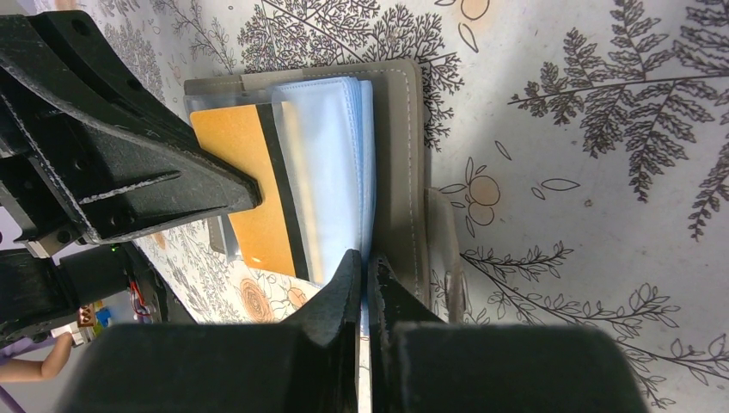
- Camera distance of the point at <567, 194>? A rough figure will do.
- About 99 millimeters
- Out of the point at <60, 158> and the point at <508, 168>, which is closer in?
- The point at <508, 168>
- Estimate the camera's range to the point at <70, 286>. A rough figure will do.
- About 406 millimeters
